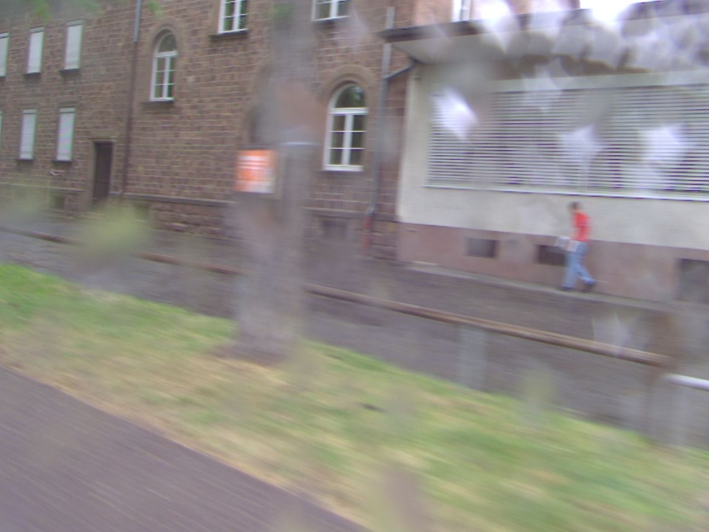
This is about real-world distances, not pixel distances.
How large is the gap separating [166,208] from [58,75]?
8.37 metres

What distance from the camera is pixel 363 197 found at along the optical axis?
15.5 m

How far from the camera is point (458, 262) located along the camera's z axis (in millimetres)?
13843

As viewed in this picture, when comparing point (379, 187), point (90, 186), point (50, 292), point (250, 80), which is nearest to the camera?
point (50, 292)

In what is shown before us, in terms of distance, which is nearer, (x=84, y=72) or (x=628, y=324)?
(x=628, y=324)

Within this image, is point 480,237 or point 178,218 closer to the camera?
point 480,237

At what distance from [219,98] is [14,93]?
12252 mm

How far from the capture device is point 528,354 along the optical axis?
6530 mm

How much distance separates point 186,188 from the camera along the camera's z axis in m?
19.6

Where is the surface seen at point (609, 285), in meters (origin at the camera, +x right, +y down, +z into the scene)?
(5.06, 0.38, 11.78)

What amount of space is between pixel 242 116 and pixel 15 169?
42.4 feet

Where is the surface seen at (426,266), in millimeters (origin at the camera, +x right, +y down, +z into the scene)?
(1710, 14, 14259)

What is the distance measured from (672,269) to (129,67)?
1829 centimetres

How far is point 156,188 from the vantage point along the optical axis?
67.3 ft

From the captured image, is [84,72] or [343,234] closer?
[343,234]

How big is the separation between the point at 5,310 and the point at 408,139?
1007 centimetres

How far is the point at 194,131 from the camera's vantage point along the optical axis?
19.5 m

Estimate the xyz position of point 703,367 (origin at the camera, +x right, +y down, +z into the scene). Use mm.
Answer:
(3966, 1109, 6690)

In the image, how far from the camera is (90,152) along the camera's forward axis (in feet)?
74.8

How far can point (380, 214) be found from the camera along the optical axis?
15044 millimetres

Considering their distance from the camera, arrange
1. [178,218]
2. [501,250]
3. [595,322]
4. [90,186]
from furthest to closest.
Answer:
1. [90,186]
2. [178,218]
3. [501,250]
4. [595,322]

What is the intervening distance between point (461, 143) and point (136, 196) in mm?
11916

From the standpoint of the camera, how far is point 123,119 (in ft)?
71.1
